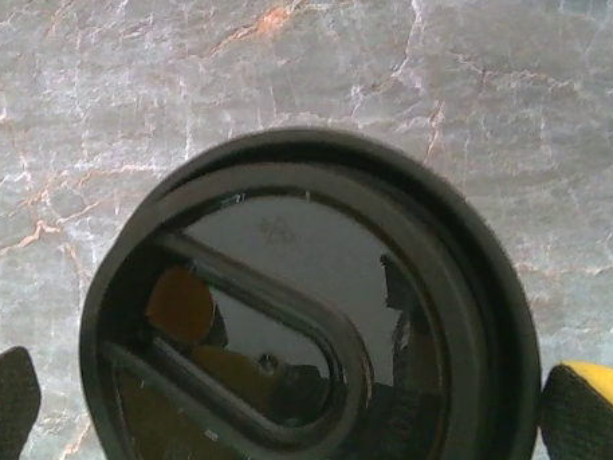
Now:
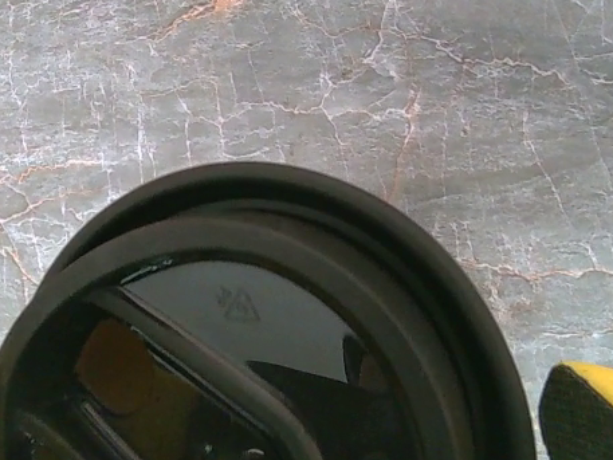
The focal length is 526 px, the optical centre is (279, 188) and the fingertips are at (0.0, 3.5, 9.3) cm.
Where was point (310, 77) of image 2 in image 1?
[343, 90]
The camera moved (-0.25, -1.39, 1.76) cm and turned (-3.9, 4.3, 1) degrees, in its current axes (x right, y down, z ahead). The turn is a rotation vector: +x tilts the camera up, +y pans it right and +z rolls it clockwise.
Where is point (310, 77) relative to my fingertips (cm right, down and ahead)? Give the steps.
Same point in image 1: (343, 90)
Lens distortion: small
Without the rotation = (343, 90) rotated by (3.9, -4.3, -1) degrees = (302, 52)
Shift in y = 52 - 77 = -25 px
Pixels from centre = 52 - 188 = -136 px
Depth = (focal length × move down - pixels from centre × move ahead) / shift = (526 × (-1.39) - (-136) × 1.76) / (-25) = (-731.14 - (-239.36)) / (-25) = -491.78 / (-25) = 19.7 cm
Right of the camera = (x - centre x) × depth / focal length = (310 - 279) × 19.7 / 526 = 1.2 cm
Down from the camera = (y - centre y) × depth / focal length = (77 - 188) × 19.7 / 526 = -4.2 cm
Offset = (right, down, depth) - fingertips = (1.2, -4.2, 19.7) - (0.0, 3.5, 9.3) = (1.2, -7.7, 10.4) cm
Between the fingers? no
